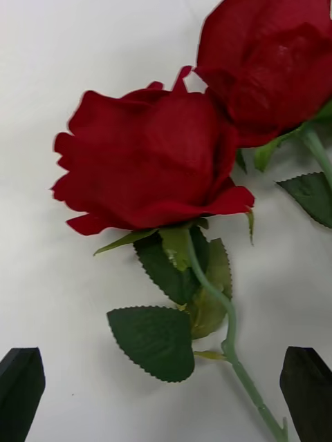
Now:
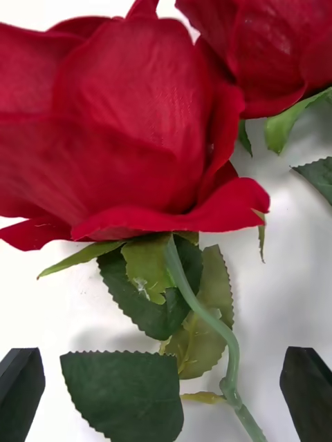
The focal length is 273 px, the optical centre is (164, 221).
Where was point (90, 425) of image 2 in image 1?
[130, 359]
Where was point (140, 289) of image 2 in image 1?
[170, 258]
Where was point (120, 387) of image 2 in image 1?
[151, 332]
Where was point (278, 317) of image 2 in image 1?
[265, 295]
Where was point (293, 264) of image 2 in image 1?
[277, 254]
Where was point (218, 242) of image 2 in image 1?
[221, 236]
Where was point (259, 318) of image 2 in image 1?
[251, 295]
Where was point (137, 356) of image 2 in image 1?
[164, 310]
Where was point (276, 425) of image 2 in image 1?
[264, 380]
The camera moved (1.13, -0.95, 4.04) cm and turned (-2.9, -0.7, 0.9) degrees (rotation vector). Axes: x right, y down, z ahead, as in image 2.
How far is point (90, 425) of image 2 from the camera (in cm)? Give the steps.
In image 1: (130, 359)
Lens distortion: too large to triangulate
Depth by eye: about 8.9 cm
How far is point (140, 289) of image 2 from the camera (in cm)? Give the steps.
In image 1: (170, 258)
Lens distortion: small
With the camera's turn undone = (170, 258) rotated by (2.9, 0.7, -0.9) degrees = (174, 244)
Disparity in y = 244 - 289 = -45 px
Pixels from centre = 244 - 221 = 23 px
Depth = (focal length * move down - pixels from centre * move ahead) / disparity = (273 * (-0.95) - 23 * 4.04) / (-45) = (-259.35 - 92.92) / (-45) = -352.27 / (-45) = 7.8 cm
